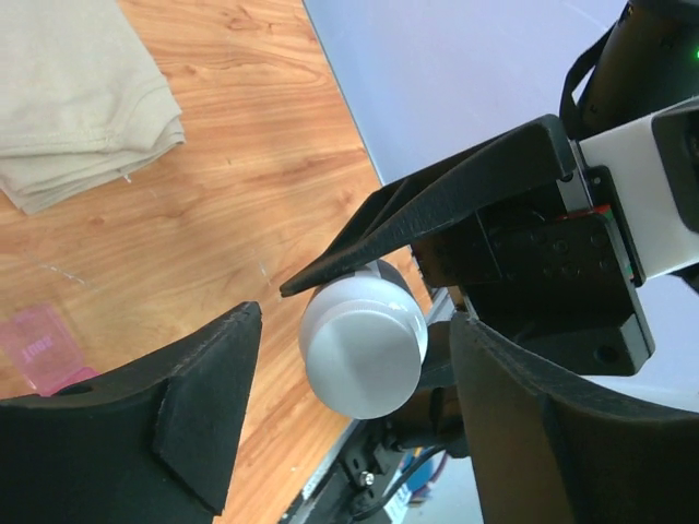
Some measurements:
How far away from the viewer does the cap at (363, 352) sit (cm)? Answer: 13.9
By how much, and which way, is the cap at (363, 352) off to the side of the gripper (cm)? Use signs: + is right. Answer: 0.3
